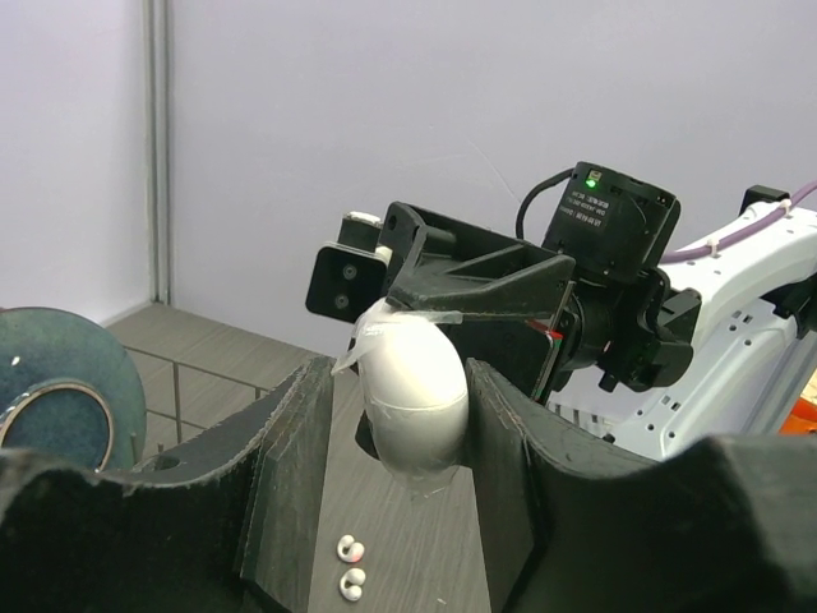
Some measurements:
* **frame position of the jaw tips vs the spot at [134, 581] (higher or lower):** higher
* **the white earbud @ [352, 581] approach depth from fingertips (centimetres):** 2.0
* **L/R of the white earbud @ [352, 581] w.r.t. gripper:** left
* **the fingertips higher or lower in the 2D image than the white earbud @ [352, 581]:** higher
